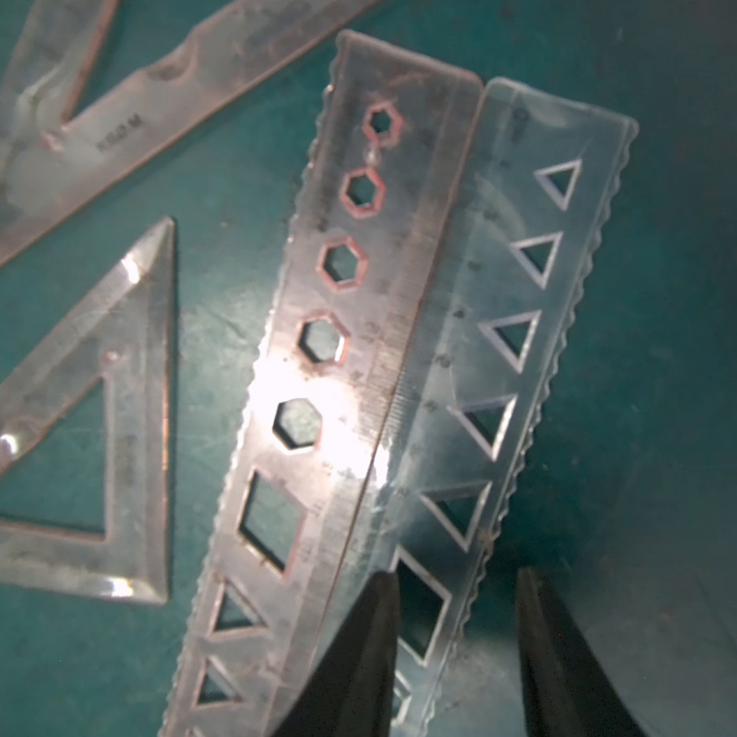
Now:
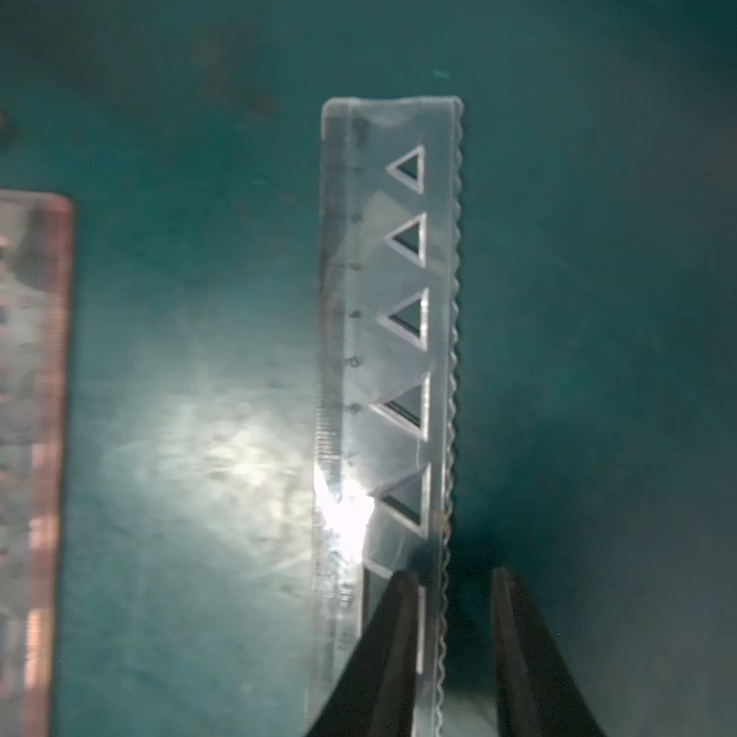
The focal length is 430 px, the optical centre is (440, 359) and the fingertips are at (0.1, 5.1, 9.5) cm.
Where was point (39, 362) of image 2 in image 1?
[405, 261]
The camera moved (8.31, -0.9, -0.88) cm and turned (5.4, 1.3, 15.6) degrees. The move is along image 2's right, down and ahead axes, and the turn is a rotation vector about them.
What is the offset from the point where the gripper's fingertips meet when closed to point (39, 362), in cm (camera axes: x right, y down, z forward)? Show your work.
Same point in image 1: (405, 261)
Lens distortion: small
With the camera's turn undone = (405, 261) rotated by (-5.4, -1.3, -15.6) degrees = (377, 316)
Disparity in x = 377 - 39 = 338 px
Pixels from centre = 377 - 440 = -63 px
Depth = (focal length * move right - pixels from centre * move ahead) / disparity = (430 * 8.31 - (-63) * (-0.88)) / 338 = (3573.3 - 55.44) / 338 = 3517.86 / 338 = 10.4 cm
Right of the camera = (x - centre x) * depth / focal length = (39 - 440) * 10.4 / 430 = -9.7 cm
Down from the camera = (y - centre y) * depth / focal length = (362 - 359) * 10.4 / 430 = 0.1 cm
From the fingertips = (right, down, depth) - fingertips = (-9.7, 0.1, 10.4) - (0.1, 5.1, 9.5) = (-9.8, -5.0, 0.9) cm
Between the fingers? no
